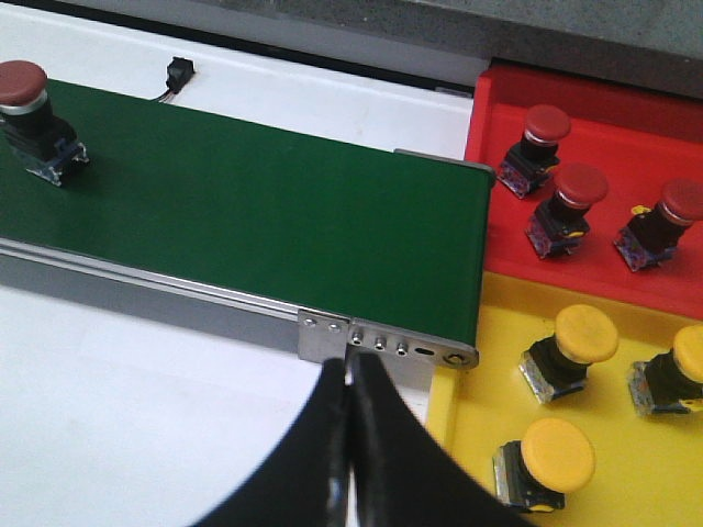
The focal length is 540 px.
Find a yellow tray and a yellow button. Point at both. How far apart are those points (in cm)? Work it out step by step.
Yellow tray: at (645, 483), depth: about 34.7 cm
Yellow button: at (557, 450), depth: about 28.3 cm
Difference across the image: about 9.2 cm
Depth difference = 34.7 - 28.3 = 6.4 cm
Distance = sqrt(difference across the image^2 + depth difference^2) = sqrt(9.2^2 + 6.4^2) = 11.2 cm
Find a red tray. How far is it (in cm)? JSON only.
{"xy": [640, 136], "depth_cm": 54.0}
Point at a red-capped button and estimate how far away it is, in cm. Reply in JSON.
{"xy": [23, 79], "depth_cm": 33.0}
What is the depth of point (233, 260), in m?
0.349
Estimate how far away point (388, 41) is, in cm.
54.0
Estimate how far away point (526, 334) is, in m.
0.407
